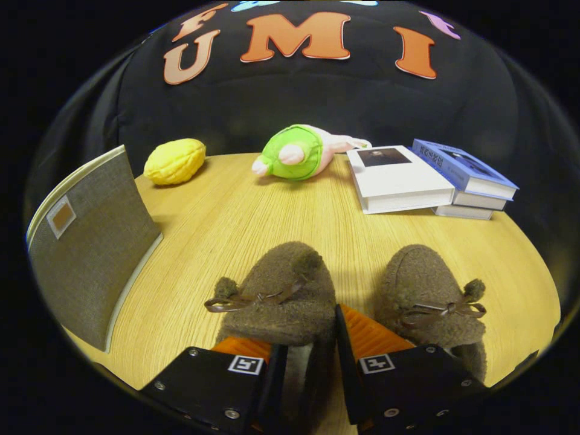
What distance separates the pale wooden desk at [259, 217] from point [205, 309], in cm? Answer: about 18.0cm
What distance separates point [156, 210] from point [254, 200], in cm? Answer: about 22.3cm
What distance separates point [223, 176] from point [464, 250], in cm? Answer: about 54.8cm
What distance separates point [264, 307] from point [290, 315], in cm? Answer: about 1.6cm
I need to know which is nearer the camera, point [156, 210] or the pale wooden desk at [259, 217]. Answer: the pale wooden desk at [259, 217]
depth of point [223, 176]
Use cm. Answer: about 49.0cm
